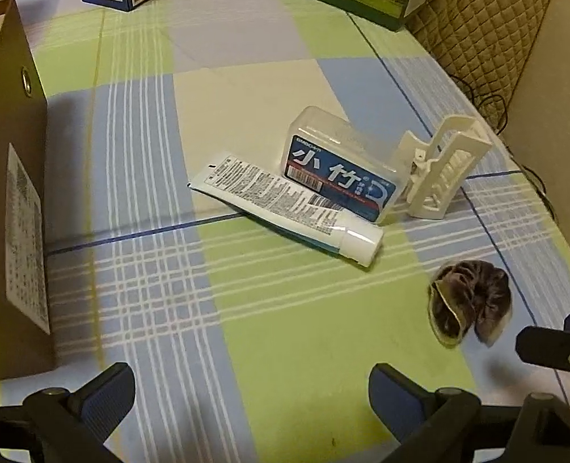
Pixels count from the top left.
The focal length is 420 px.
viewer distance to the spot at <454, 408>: 87 millimetres
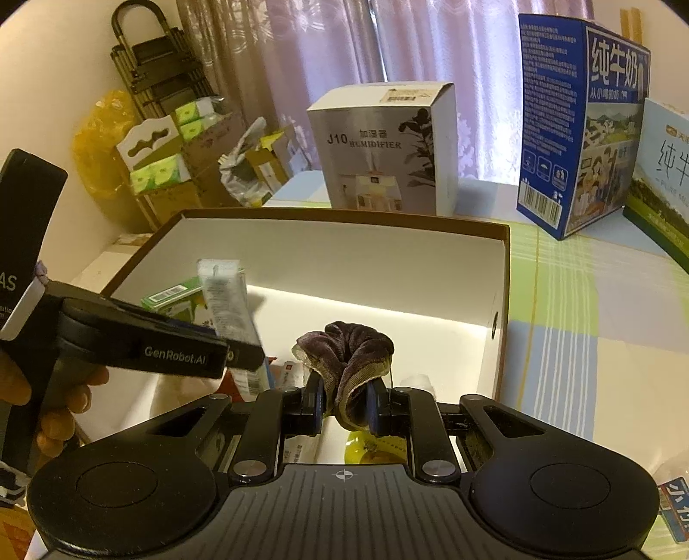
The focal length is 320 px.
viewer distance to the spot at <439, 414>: 79 millimetres
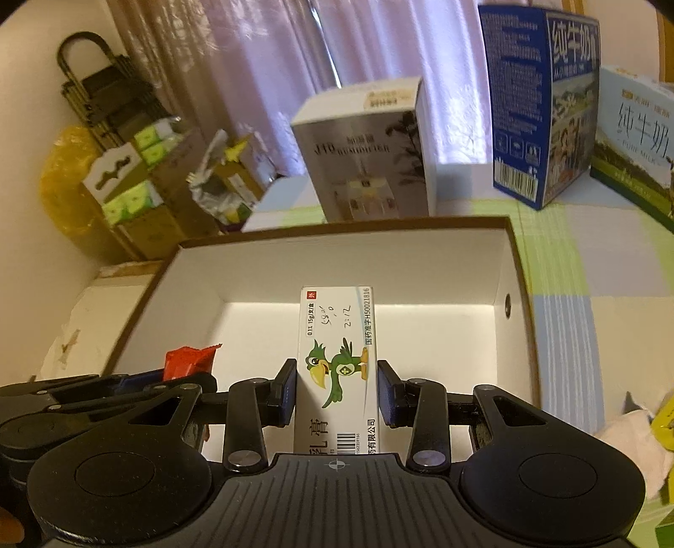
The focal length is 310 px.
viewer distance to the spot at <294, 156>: 1458 millimetres
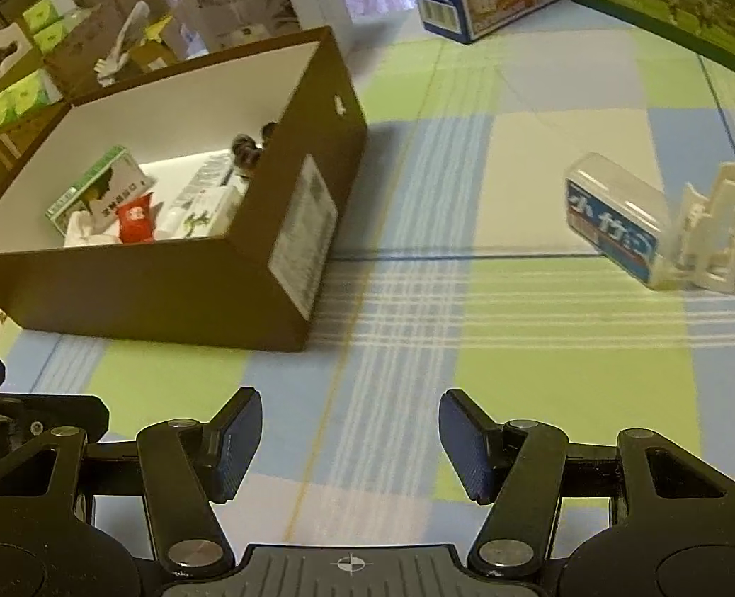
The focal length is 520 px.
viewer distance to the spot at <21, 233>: 472 millimetres
